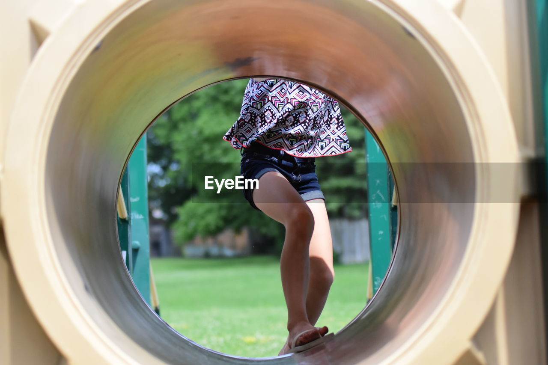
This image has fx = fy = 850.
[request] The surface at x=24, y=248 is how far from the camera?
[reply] Approximately 0.435 metres.
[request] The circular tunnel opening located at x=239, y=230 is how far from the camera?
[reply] Approximately 2.436 metres.
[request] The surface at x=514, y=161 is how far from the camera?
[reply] Approximately 0.439 metres.
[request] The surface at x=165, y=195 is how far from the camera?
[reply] Approximately 2.674 metres.
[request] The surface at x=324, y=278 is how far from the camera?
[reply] Approximately 0.591 metres.
